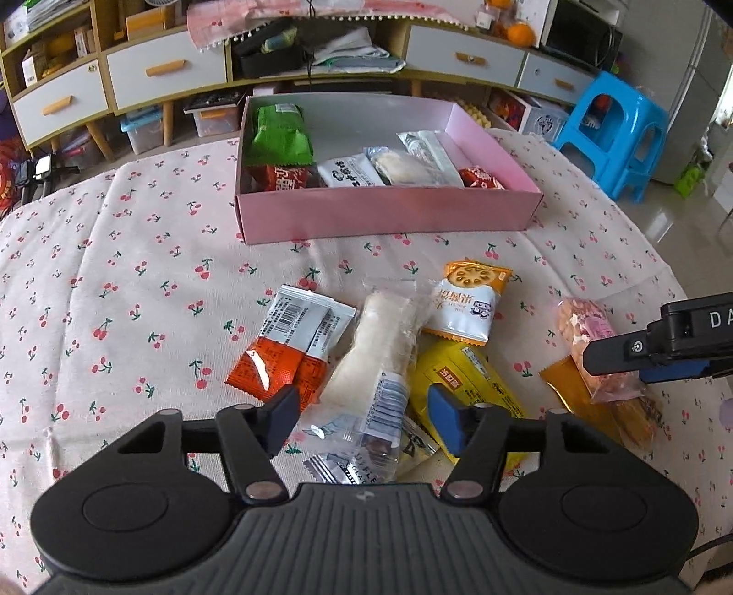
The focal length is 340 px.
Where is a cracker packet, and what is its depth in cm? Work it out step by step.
Position in the image: (467, 296)
Edge pixels: (436, 289), (495, 310)
Apparent size = √((495 - 436)² + (310 - 289)²) = 63 px
Actual size ≈ 4.1 cm
Depth = focal length · actual size / apparent size = 340 · 4.1 / 63 = 22.1 cm
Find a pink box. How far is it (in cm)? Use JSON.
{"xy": [342, 122], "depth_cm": 35.0}
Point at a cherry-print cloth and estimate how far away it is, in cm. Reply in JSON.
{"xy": [133, 292], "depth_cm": 20.2}
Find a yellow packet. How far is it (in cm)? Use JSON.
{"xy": [459, 366], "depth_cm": 17.8}
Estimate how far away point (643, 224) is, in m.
0.997
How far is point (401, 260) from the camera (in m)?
0.247
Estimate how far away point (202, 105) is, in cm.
81.4
